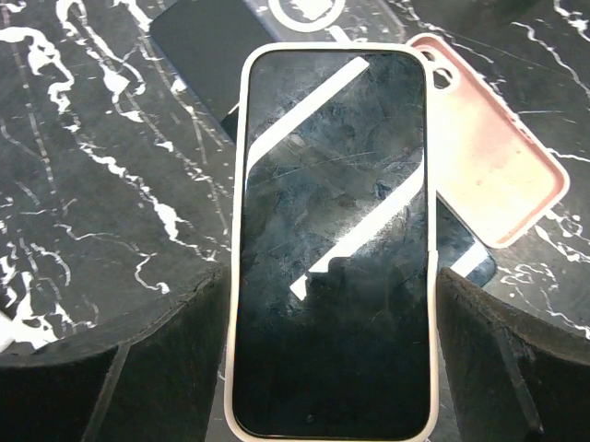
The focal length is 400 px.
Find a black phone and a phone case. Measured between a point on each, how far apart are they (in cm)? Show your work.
Black phone: pixel (331, 375), depth ≈ 13.6 cm
Phone case: pixel (502, 180), depth ≈ 27.9 cm
Offset across the image ≈ 14.4 cm
Depth offset = 27.9 - 13.6 = 14.3 cm
Distance = √(offset across the image² + depth offset²) = √(14.4² + 14.3²) = 20.3 cm
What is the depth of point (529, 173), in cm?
28.0
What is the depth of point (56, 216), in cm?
28.5
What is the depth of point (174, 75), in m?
0.29
